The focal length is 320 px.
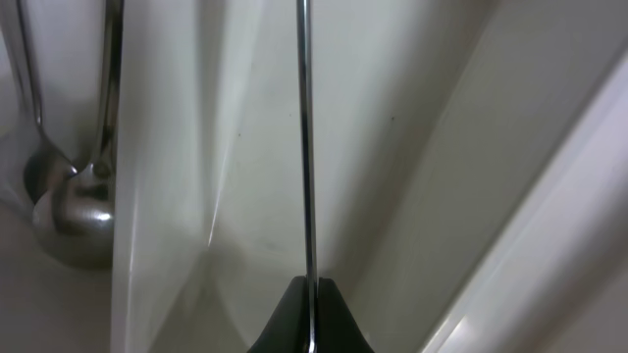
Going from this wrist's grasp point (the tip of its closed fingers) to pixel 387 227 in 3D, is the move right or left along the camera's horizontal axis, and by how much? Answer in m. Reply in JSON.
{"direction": "right", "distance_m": 0.032}

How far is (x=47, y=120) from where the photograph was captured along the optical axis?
123mm

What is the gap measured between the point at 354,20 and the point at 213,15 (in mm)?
47

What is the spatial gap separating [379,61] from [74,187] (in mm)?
127

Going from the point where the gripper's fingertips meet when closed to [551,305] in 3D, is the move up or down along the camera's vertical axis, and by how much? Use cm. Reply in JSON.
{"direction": "down", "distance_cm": 2.6}

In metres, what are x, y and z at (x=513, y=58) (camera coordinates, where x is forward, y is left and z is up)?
(0.096, -0.062, 0.036)

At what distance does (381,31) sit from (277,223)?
84mm

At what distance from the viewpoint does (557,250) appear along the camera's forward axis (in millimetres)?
136

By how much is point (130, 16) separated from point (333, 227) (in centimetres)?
10.9

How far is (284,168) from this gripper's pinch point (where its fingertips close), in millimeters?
50

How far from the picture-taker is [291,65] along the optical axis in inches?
4.36

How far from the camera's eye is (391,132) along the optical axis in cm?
11.9

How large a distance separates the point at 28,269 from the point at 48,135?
0.237 feet

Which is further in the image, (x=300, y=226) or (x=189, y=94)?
(x=300, y=226)

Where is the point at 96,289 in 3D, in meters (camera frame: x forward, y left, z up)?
(0.157, 0.107, -0.057)

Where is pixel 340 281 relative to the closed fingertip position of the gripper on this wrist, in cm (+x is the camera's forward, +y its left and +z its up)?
(5.6, -1.4, -1.6)

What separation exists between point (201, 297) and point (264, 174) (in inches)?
2.90

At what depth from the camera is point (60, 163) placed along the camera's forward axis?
0.409ft

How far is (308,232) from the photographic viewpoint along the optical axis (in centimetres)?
13.9

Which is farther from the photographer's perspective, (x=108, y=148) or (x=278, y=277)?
(x=278, y=277)

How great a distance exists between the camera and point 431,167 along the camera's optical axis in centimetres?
12.0

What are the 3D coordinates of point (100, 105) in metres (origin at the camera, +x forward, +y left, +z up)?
(0.120, 0.080, 0.027)

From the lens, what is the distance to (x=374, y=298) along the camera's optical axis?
0.146 metres

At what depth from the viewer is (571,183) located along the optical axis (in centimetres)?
12.3

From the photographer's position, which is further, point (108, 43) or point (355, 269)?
point (355, 269)
